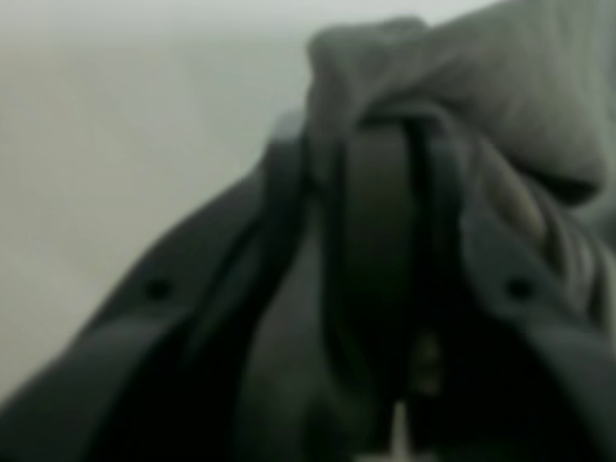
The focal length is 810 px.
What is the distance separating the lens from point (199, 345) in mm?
84

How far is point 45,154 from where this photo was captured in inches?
10.91

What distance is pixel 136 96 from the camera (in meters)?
0.292

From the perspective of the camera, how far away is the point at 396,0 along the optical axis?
0.338 meters

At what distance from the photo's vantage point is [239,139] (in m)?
0.300

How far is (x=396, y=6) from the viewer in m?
0.336

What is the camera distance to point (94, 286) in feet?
0.885

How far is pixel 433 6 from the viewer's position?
1.123 ft

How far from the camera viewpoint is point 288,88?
1.022 feet
